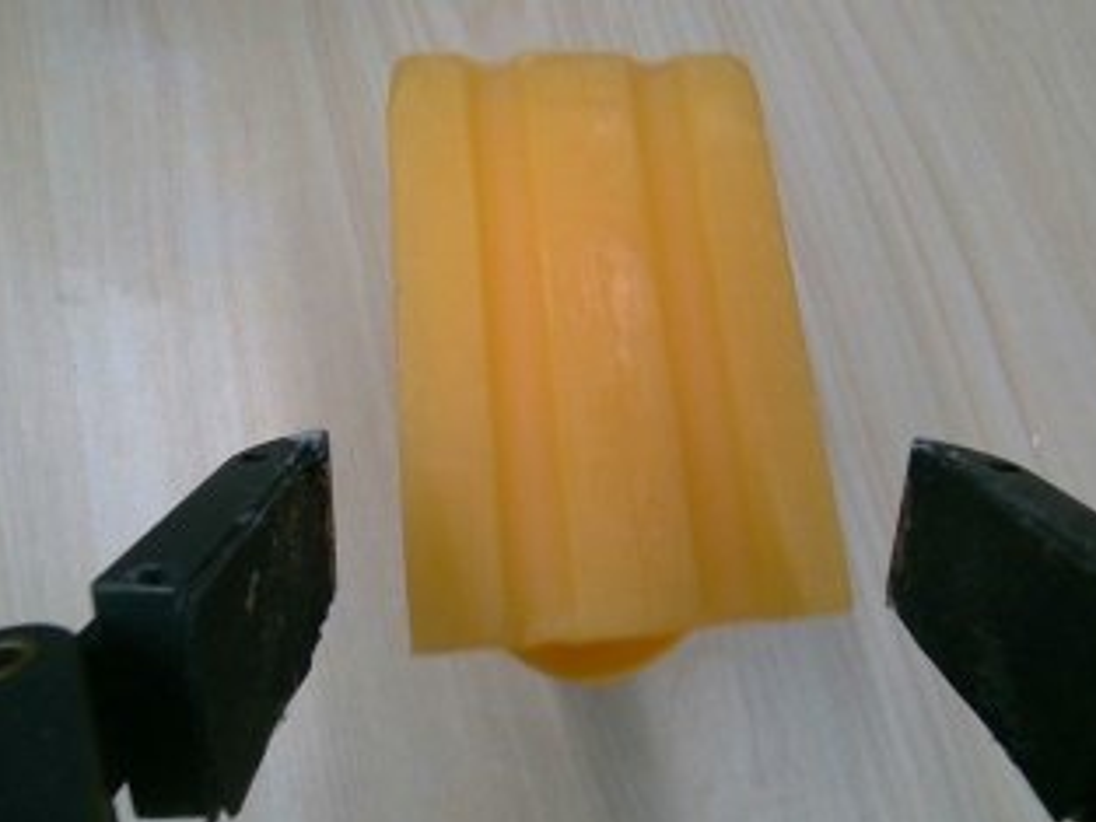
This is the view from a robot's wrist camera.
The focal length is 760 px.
> Give your best guess for how wide the orange block is. A rough figure will do.
approximately 7 cm
> Work out how long the orange block is. A rough figure will do.
approximately 11 cm
> Let me know the depth of the orange block. A rough figure will do.
approximately 12 cm
